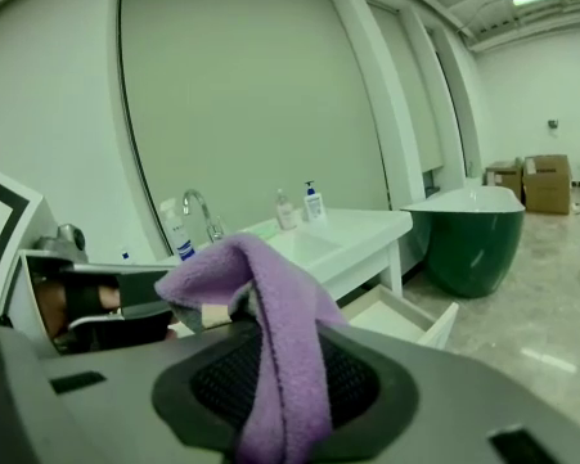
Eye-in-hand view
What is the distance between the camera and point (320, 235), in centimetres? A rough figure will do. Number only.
62
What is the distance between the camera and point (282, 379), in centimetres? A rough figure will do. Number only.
8
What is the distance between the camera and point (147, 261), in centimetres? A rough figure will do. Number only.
66
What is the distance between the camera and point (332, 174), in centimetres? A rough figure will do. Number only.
117
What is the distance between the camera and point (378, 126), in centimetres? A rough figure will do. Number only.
126
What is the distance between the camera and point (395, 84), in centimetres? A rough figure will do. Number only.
108
